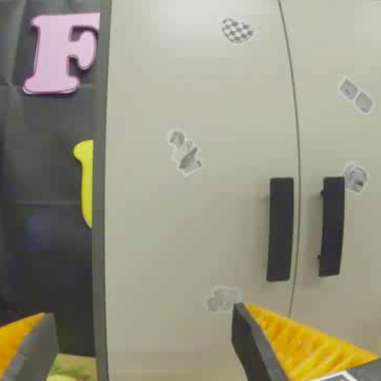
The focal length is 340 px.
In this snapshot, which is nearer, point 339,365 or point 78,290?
point 339,365

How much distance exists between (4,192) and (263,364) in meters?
0.97

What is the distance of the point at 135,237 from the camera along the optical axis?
1.443 feet

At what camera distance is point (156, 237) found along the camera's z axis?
443 millimetres

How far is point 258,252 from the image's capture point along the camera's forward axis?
45.9 cm

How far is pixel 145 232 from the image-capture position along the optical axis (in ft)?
1.45

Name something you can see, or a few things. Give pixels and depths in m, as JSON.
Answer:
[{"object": "cabinet", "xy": [258, 184], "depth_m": 0.456}]

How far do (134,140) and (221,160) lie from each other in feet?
0.39

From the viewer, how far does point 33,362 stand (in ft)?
0.35

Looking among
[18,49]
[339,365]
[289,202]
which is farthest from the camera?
[18,49]

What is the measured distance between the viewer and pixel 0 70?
35.04 inches

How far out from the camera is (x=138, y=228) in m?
0.44

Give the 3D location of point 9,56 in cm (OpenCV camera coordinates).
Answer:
(-57.6, -48.5, 89.5)

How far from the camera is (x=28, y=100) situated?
907 mm

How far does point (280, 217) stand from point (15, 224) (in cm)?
78.9

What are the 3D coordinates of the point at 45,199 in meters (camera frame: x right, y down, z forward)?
(-0.415, 0.039, 0.915)

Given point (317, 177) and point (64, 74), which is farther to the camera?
point (64, 74)

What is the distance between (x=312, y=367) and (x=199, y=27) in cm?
48.4
